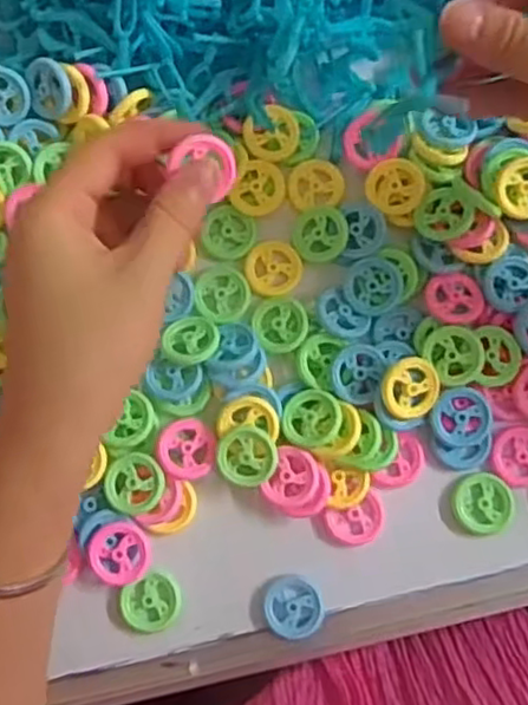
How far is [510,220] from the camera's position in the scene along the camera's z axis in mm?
395

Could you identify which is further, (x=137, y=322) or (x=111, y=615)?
(x=111, y=615)

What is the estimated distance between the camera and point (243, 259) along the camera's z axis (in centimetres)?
40.3

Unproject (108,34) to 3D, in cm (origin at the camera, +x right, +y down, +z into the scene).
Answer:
(-7.8, -16.0, 38.1)

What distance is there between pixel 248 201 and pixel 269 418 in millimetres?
115

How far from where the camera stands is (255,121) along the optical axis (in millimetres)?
395

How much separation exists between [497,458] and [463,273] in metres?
0.095

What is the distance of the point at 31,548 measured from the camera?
0.300 m

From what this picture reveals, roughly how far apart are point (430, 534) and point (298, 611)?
8.1cm

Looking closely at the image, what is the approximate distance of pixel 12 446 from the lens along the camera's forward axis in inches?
11.31

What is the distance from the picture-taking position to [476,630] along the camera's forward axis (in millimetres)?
400

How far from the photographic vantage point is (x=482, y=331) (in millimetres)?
390

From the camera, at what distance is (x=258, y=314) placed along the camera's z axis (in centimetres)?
39.8

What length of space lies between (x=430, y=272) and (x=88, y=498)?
0.680 ft

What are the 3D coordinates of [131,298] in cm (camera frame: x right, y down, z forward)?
(-5.0, -2.0, 28.6)

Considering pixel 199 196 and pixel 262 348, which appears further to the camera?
pixel 262 348

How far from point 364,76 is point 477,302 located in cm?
13.8

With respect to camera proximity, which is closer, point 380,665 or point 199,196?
point 199,196

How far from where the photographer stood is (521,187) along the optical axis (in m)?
0.387

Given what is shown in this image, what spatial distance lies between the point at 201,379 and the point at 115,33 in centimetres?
17.7

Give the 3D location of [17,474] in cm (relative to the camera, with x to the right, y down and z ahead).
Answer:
(-9.3, 4.6, 28.8)
